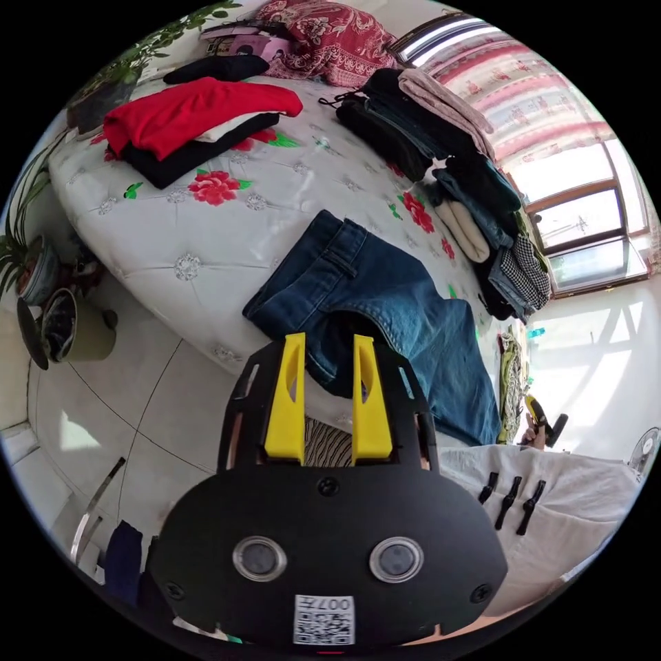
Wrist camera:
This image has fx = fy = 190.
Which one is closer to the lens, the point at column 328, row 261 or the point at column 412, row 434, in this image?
The point at column 412, row 434
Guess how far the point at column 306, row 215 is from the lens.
24.4cm
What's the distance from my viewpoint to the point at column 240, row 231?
19.4cm
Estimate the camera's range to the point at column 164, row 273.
14.8cm
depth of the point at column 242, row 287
18.8cm
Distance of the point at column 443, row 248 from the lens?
45.8cm
